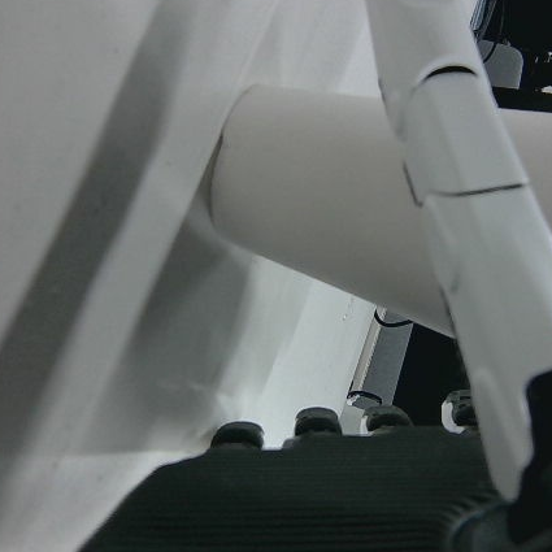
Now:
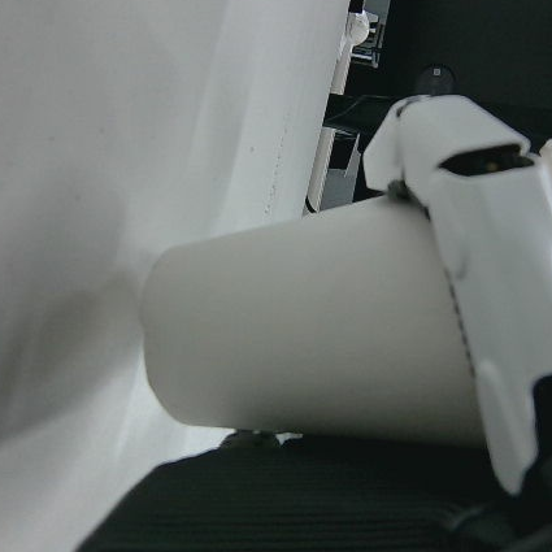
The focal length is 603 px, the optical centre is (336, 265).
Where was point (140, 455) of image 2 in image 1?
hidden
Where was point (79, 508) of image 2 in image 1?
hidden
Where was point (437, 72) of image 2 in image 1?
hidden
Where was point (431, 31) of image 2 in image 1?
hidden
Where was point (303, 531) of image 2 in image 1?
on the gripper
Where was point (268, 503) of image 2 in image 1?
on the gripper
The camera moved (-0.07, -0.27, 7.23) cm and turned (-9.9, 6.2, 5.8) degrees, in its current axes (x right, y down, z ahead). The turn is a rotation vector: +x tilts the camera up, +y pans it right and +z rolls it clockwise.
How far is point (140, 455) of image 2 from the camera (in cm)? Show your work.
In image 1: hidden, so can't triangulate
Estimated depth ≈ 22.6 cm
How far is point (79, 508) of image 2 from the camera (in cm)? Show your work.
In image 1: hidden, so can't triangulate
Estimated depth ≈ 18.2 cm
